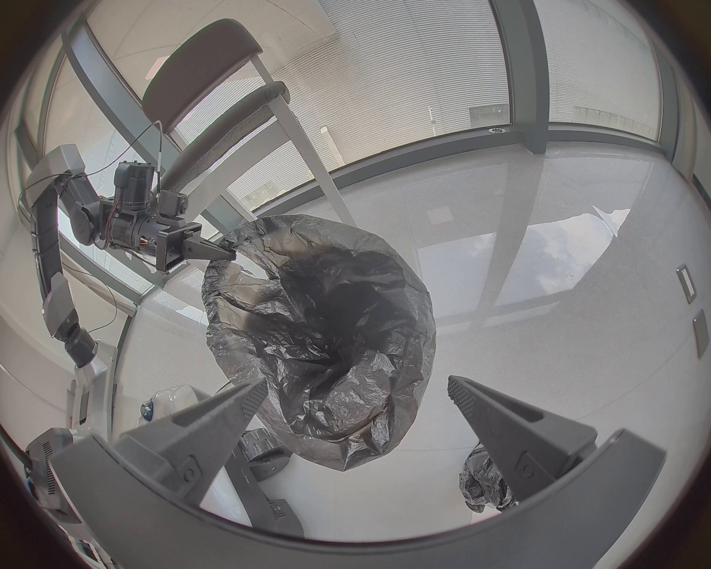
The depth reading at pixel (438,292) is 0.400 m.
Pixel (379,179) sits 0.724 m from the camera.
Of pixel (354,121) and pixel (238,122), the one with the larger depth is pixel (354,121).
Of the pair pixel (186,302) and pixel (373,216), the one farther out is pixel (186,302).
